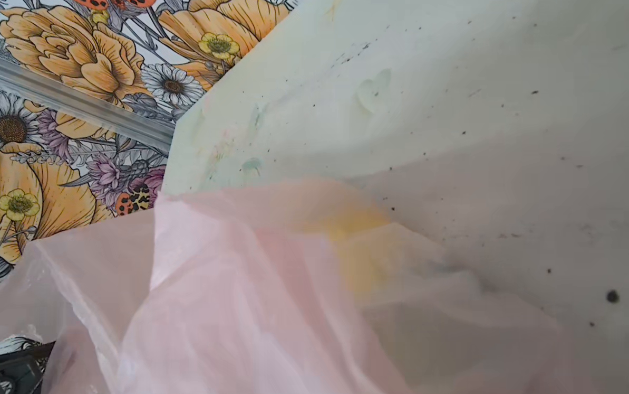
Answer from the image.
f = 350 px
Which sits closer to the camera, the spot at pixel (398, 121) or the spot at pixel (233, 135), in this frame? Answer in a sentence.
Answer:
The nearer one is the spot at pixel (398, 121).
How far away does the spot at pixel (171, 135) sit from the point where this was shot? No need to be exact. Tell me briefly.
Answer:
Close to 822 millimeters.
Are the camera and the spot at pixel (589, 265) separated by more than 100 millimeters? (Y/N)
Answer:
Y
What's the depth to the spot at pixel (345, 85)? No need to be exact. Answer in a sentence.
Answer:
The spot at pixel (345, 85) sits about 335 millimeters away.
Depth reading at the spot at pixel (169, 53)? No need to be exact. Tell me briefly.
Answer:
About 566 millimeters.
If I'm looking through this camera, how far away is the spot at pixel (444, 19)? No need to be exact. Answer in a sentence.
Answer:
Its depth is about 269 millimeters.
